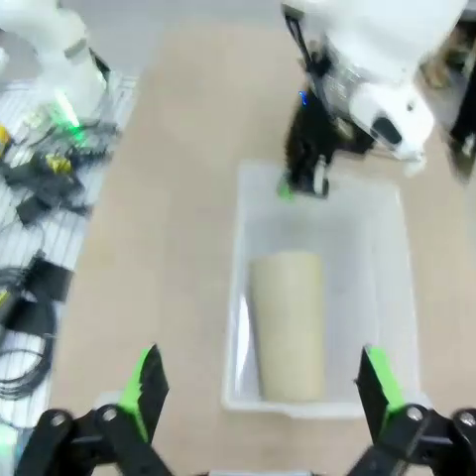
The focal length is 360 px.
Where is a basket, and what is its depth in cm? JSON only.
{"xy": [239, 297], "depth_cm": 44.7}
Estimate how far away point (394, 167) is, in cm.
56.9
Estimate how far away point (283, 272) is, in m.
0.370
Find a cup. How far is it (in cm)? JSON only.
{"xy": [288, 318], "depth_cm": 36.4}
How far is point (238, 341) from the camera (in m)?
0.424
